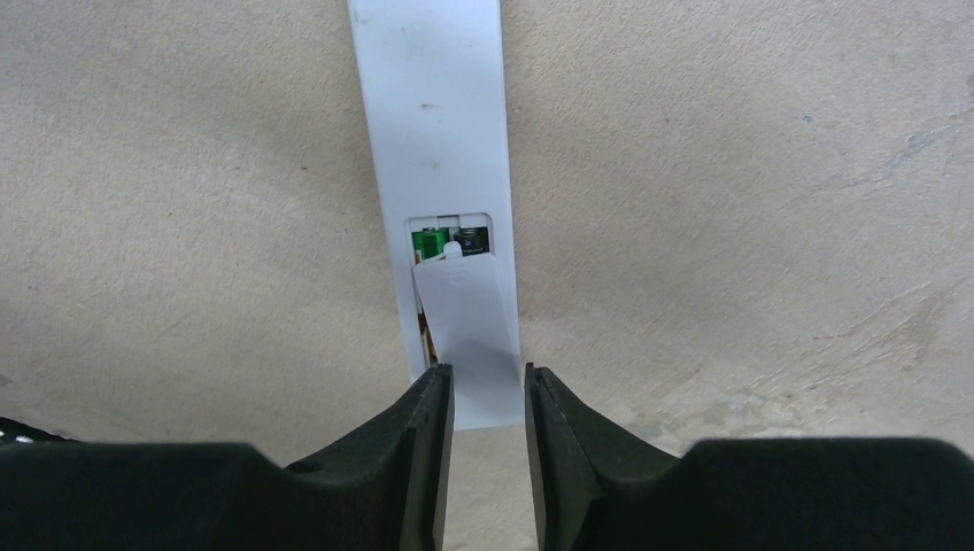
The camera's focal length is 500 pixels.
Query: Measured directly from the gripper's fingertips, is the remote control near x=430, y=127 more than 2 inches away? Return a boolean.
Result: true
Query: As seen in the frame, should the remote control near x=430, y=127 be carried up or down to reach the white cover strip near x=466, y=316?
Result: down
